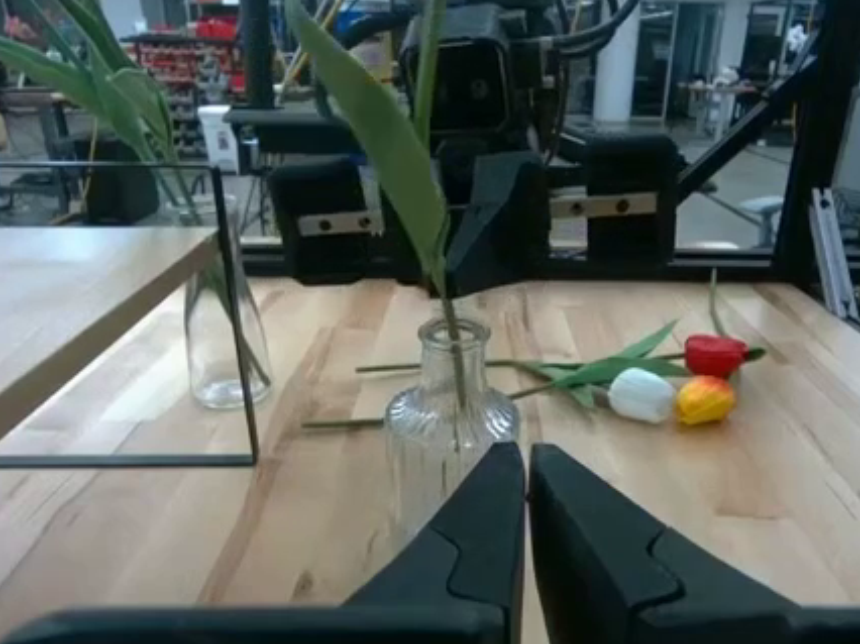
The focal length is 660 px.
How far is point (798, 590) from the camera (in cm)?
30.5
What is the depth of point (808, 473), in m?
0.385
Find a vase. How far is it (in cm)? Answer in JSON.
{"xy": [447, 424], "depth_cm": 25.9}
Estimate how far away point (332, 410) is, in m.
0.444
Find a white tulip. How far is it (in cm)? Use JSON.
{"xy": [645, 394], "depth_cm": 43.4}
